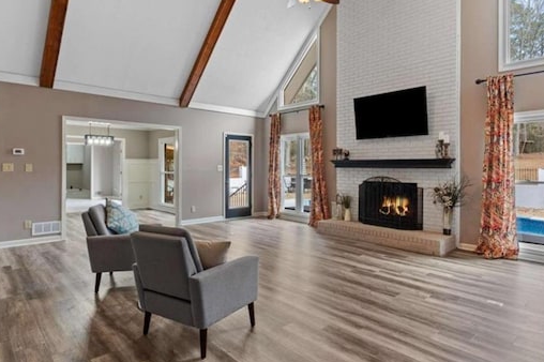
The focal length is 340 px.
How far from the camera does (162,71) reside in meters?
6.91

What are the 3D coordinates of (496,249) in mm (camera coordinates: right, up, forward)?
(3324, -1001, 5011)

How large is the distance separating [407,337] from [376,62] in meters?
5.21

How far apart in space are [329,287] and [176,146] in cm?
532

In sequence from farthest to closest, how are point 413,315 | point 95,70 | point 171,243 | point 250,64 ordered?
point 250,64 > point 95,70 > point 413,315 > point 171,243

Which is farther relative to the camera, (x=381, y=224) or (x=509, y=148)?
(x=381, y=224)

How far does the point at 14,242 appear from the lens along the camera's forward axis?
19.3 ft

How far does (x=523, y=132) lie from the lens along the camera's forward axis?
4.97 metres

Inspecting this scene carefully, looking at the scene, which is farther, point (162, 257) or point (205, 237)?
point (205, 237)

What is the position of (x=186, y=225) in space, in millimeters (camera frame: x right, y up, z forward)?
(-1973, -1023, 7944)

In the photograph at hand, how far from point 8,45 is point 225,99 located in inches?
167

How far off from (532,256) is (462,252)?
0.90 metres

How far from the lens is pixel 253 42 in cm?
716

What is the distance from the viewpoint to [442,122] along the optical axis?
563 centimetres

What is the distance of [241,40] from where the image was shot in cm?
697

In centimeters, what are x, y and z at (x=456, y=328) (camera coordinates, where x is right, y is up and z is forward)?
(158, -125, 292)

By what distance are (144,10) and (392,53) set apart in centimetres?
447

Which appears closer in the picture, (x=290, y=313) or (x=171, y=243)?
(x=171, y=243)

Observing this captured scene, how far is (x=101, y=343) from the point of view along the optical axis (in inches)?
108

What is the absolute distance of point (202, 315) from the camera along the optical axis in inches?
99.1

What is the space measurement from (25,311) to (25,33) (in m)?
4.36

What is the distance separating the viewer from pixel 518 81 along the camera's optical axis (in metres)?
4.88

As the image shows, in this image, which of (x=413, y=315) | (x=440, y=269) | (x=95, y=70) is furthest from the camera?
(x=95, y=70)
